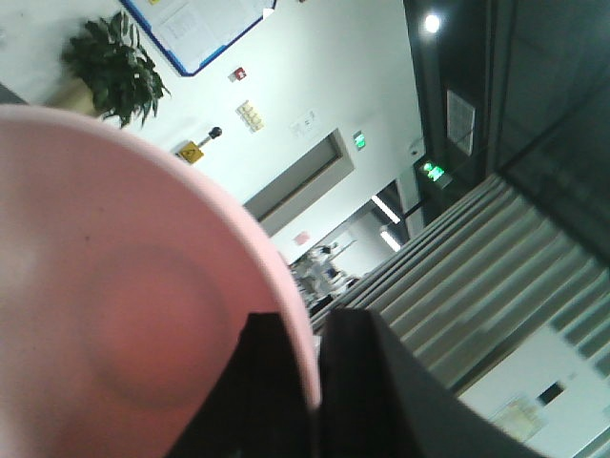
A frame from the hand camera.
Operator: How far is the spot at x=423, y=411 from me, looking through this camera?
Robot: 7.5 centimetres.
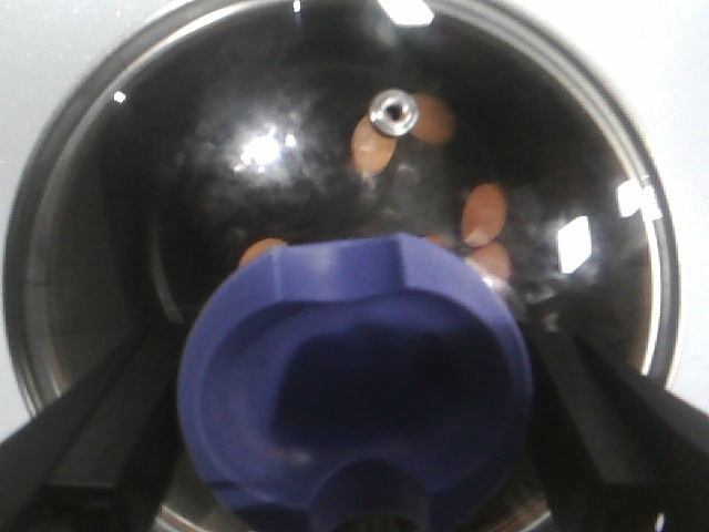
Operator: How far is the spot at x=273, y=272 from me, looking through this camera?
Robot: 8.1 centimetres.
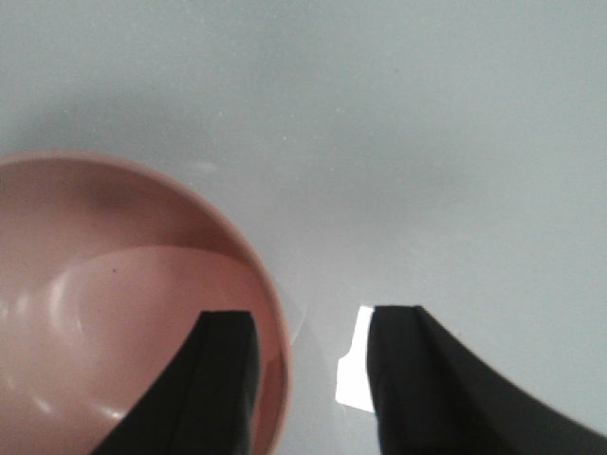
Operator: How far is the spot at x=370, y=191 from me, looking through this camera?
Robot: 19.1 centimetres.
